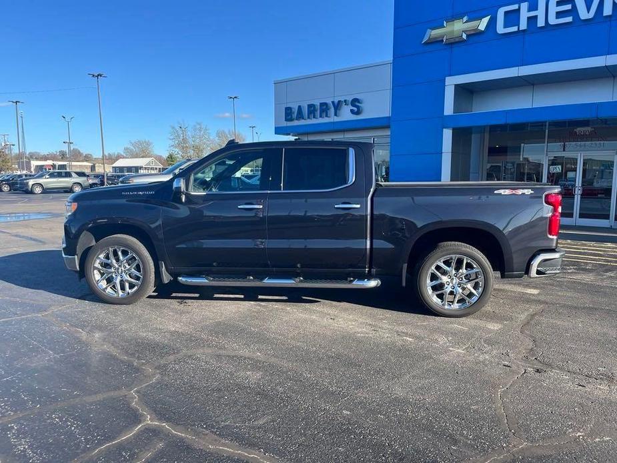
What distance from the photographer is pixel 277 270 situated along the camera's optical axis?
5.37 m

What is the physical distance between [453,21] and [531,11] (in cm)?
217

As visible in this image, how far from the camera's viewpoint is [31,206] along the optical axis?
71.7 ft

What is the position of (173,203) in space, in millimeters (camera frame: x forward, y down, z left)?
(5391, -339, 1614)

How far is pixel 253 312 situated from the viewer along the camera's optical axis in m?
5.37

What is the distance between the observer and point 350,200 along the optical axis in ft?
16.8

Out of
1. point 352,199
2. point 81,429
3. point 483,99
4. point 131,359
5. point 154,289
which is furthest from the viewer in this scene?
point 483,99

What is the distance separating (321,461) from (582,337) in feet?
10.9

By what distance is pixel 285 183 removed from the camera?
17.5ft

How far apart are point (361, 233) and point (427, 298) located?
1.06 m

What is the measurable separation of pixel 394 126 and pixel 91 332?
12194mm

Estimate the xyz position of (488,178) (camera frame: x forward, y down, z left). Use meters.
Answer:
(15.02, -1.77, -6.01)

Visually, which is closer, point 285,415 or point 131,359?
point 285,415

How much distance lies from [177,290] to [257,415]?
11.5 ft

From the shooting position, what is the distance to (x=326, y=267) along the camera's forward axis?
529 cm

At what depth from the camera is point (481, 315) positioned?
525 cm

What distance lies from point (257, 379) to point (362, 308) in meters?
2.15

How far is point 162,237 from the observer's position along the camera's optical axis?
541 cm

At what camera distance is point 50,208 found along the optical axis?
67.4 feet

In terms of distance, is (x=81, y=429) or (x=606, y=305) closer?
(x=81, y=429)

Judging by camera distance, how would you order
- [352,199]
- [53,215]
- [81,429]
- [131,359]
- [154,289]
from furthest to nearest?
[53,215] → [154,289] → [352,199] → [131,359] → [81,429]

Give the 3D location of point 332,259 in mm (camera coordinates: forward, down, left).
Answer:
(5223, 329, -279)
